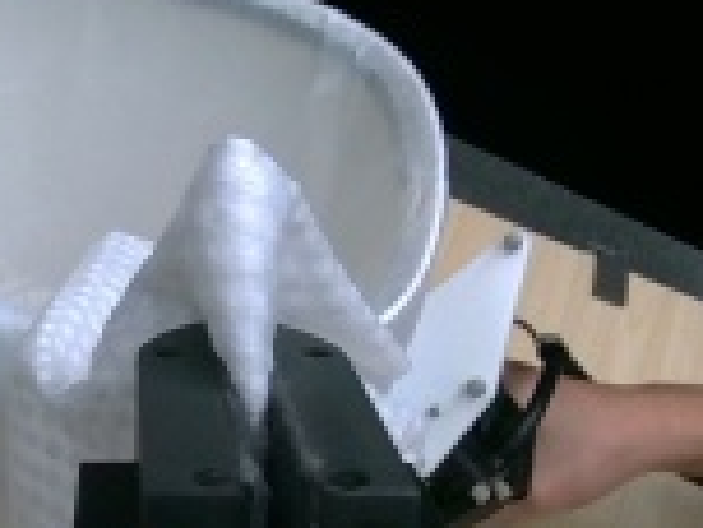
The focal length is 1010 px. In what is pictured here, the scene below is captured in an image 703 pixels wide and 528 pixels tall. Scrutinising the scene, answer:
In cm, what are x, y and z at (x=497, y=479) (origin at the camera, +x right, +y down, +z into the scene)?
(5.1, 7.8, 37.5)

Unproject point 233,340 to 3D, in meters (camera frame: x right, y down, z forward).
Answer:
(-0.013, 0.008, 0.108)

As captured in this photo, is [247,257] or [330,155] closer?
[247,257]

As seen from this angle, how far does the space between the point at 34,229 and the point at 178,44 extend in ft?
0.302

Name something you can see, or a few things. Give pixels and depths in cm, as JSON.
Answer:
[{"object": "towel", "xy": [219, 247], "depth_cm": 11.9}]

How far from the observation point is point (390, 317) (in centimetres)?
25.0

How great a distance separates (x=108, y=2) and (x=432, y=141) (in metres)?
0.129

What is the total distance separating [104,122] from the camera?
0.370m

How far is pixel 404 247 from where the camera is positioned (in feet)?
0.917

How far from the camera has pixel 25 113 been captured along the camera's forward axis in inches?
14.36

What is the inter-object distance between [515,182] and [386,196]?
150.9cm

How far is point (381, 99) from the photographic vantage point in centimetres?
34.0

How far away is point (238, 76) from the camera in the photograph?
1.184 ft

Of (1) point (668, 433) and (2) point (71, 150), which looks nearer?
(2) point (71, 150)

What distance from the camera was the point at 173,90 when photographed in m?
0.365

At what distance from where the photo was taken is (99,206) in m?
0.383

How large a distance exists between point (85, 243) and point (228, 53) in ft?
0.310

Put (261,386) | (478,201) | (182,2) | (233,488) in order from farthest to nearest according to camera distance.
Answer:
(478,201)
(182,2)
(261,386)
(233,488)
